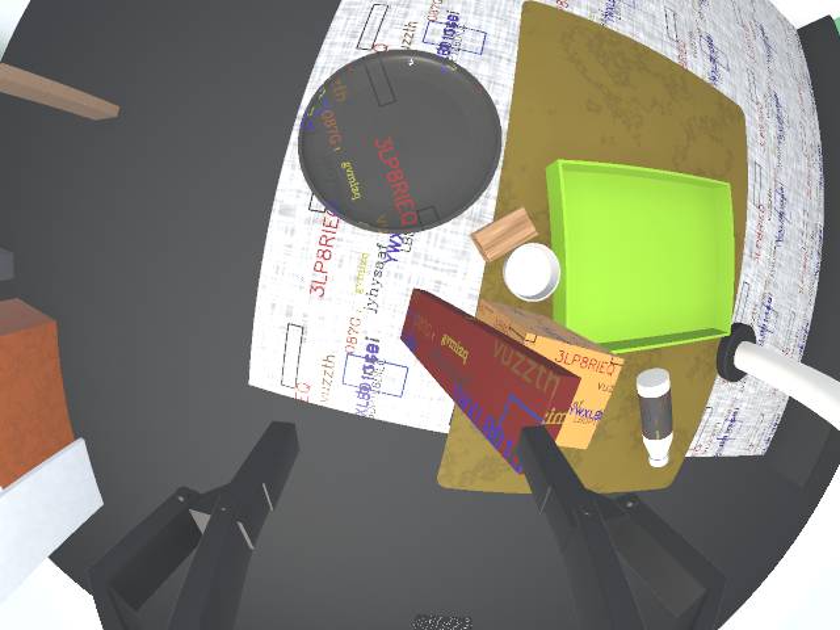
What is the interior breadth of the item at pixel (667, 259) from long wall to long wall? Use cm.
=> 19.2
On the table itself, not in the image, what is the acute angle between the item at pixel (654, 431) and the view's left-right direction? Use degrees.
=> 68
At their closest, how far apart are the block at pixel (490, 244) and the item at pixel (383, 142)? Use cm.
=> 2.1
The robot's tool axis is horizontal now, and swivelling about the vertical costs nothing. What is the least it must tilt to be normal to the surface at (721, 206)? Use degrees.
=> 1
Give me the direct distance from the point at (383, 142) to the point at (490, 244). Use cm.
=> 15.2
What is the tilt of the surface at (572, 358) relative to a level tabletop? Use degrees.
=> 0
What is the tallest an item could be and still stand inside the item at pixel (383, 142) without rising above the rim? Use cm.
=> 1.5
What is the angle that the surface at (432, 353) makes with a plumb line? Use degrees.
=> 19
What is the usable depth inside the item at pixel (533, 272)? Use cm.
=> 1.8
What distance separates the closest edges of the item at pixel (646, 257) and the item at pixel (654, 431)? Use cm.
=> 3.6
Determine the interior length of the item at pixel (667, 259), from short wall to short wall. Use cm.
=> 25.7
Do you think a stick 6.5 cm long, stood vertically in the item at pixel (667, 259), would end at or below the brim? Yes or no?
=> No
